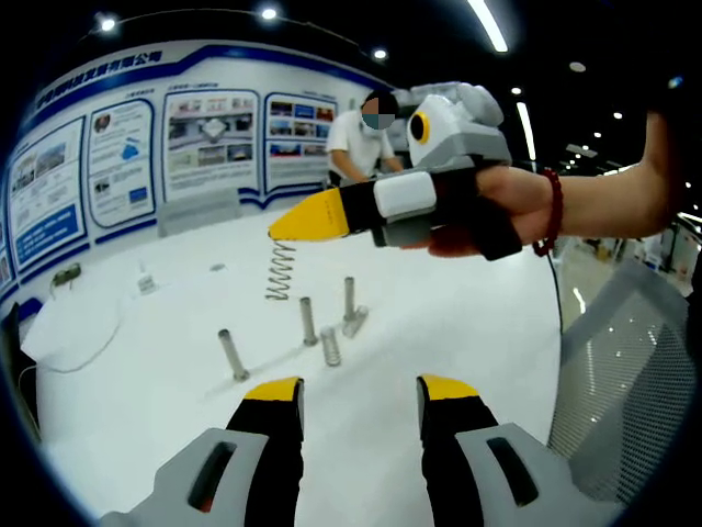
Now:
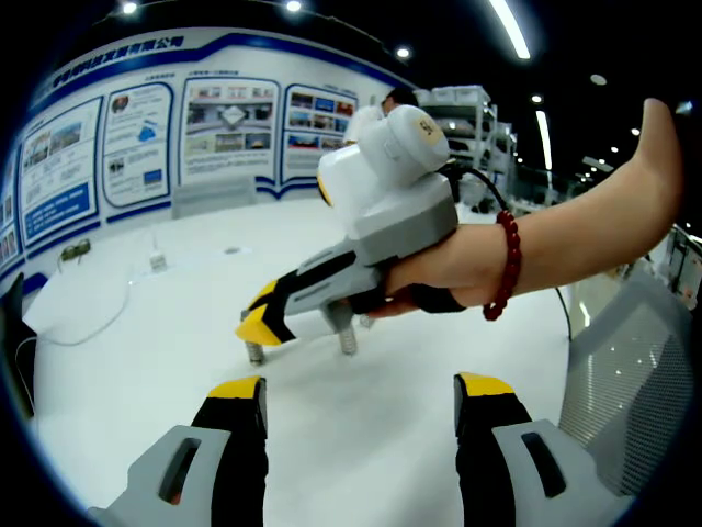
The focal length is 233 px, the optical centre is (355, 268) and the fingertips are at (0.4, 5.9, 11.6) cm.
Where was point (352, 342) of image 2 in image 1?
[335, 354]
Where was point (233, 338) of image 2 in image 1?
[220, 356]
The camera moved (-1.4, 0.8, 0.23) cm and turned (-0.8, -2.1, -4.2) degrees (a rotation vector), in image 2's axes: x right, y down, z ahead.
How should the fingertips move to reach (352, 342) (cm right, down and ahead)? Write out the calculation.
Match in image 1: (335, 354)
Lens distortion: too large to triangulate
Estimated depth ≈ 22.9 cm
Right of the camera ≈ -0.4 cm
Down from the camera ≈ 7.4 cm
Offset = (right, down, depth) − fingertips = (-0.4, 7.4, 22.9) − (0.4, 5.9, 11.6) = (-0.8, 1.5, 11.3) cm
Between the fingers? no
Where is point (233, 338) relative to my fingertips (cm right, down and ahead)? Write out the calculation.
Match in image 1: (220, 356)
Lens distortion: too large to triangulate
Estimated depth ≈ 22.6 cm
Right of the camera ≈ -13.7 cm
Down from the camera ≈ 7.8 cm
Offset = (right, down, depth) − fingertips = (-13.7, 7.8, 22.6) − (0.4, 5.9, 11.6) = (-14.1, 1.9, 11.0) cm
Between the fingers? no
